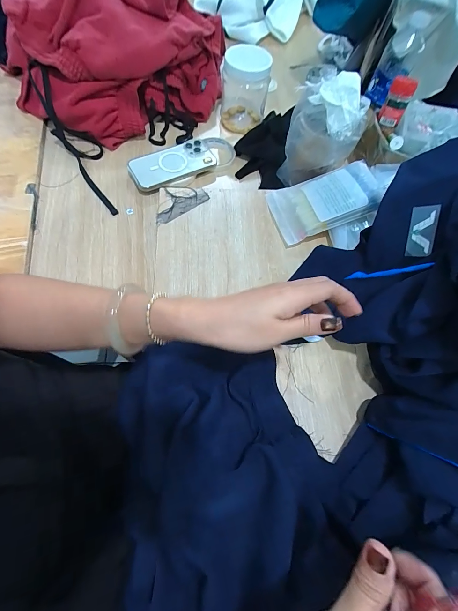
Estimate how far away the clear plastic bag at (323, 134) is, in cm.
46.3
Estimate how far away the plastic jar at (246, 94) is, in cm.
58.9
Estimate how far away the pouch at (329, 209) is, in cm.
47.2
